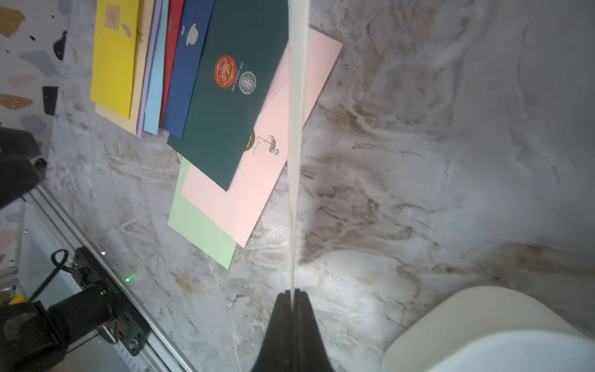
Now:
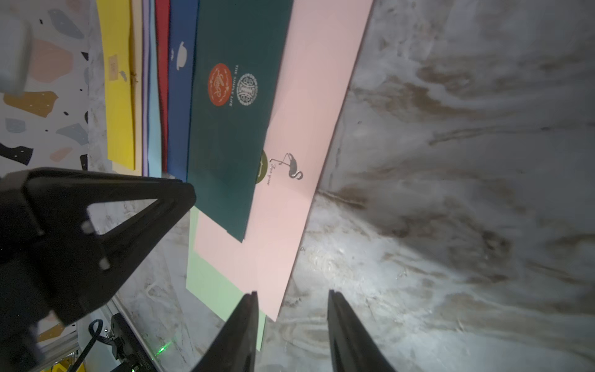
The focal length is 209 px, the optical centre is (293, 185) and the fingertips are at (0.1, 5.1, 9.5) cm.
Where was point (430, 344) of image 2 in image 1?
[335, 257]
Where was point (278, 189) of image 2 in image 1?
[260, 158]
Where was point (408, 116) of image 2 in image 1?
[345, 130]
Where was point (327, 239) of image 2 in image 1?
[287, 195]
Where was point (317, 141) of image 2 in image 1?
[291, 131]
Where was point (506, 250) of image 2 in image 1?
[376, 208]
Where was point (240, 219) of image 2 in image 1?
[227, 175]
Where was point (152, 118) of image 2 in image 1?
[154, 78]
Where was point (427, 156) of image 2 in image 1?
[350, 154]
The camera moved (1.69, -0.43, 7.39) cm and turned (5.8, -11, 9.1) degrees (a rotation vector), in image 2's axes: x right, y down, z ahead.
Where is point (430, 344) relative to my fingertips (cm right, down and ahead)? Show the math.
Same point in image 1: (335, 257)
Lens distortion: small
Corrected for the turn = (335, 257) rotated by (-5.8, 11, -9.1) degrees = (396, 275)
Parallax in y = 275 − 344 = -69 px
Pixels from centre = 275 − 185 = 90 px
Depth = (focal length × move down − pixels from centre × move ahead) / parallax = (209 × (-0.43) − 90 × 7.39) / (-69) = (-89.87 − 665.1) / (-69) = -754.97 / (-69) = 10.9 cm
Right of the camera ≈ 7.2 cm
Down from the camera ≈ 7.8 cm
Offset = (right, down, depth) − fingertips = (7.2, 7.8, 10.9) − (0.1, 5.1, 9.5) = (7.1, 2.7, 1.4) cm
If I closed now, would that point be between the fingertips? no
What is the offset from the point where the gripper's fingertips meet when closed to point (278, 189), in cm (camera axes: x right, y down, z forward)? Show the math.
Same point in image 1: (260, 158)
Lens distortion: small
Corrected for the turn = (260, 158) rotated by (-5.8, 11, -9.1) degrees = (298, 182)
Parallax in x = 298 − 278 = 20 px
Pixels from centre = 298 − 293 = 5 px
Depth = (focal length × move right − pixels from centre × move ahead) / parallax = (209 × 1.69 − 5 × 7.39) / 20 = (353.21 − 36.95) / 20 = 316.26 / 20 = 15.8 cm
Right of the camera = (x − centre x) × depth / focal length = (278 − 293) × 15.8 / 209 = -1.1 cm
Down from the camera = (y − centre y) × depth / focal length = (189 − 185) × 15.8 / 209 = 0.3 cm
Offset = (right, down, depth) − fingertips = (-1.1, 0.3, 15.8) − (0.1, 5.1, 9.5) = (-1.2, -4.8, 6.3) cm
If I closed now, would that point be between the fingertips? no
